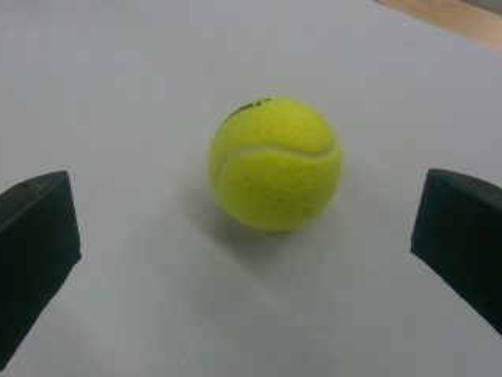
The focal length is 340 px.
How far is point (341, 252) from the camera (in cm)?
18.6
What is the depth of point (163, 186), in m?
0.206
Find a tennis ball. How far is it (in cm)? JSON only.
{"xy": [275, 153], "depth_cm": 14.4}
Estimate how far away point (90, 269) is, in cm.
17.8
